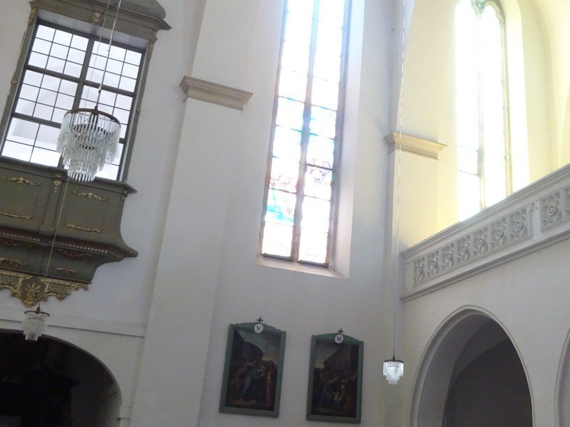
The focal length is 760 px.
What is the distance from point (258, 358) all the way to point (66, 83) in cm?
493

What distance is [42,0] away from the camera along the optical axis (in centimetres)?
1134

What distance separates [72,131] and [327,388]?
5.32 meters

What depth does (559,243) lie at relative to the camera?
8.30 metres

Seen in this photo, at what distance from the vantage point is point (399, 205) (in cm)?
1212

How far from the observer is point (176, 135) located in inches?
451

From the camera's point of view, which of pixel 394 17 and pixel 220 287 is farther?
pixel 394 17

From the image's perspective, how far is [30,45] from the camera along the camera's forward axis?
11.3m

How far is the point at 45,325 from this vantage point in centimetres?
986

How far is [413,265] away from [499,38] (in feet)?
19.5

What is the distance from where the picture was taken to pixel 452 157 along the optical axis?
1298 cm

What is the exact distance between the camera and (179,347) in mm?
10424

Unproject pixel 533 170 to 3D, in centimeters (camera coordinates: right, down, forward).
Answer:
(461, -80, 1373)

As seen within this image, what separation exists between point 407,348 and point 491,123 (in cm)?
516

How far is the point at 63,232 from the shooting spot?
33.9 ft

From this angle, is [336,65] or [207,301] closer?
[207,301]

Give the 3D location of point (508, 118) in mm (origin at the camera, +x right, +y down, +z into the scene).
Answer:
(4324, -1831, 14301)

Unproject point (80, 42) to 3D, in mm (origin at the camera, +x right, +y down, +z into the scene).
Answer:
(-3097, -2616, 11766)

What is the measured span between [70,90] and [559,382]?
311 inches

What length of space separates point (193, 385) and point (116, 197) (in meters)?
2.81

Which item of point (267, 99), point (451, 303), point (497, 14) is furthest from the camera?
point (497, 14)

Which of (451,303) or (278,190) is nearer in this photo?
(451,303)

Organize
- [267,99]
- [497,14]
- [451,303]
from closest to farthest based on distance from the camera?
[451,303] → [267,99] → [497,14]
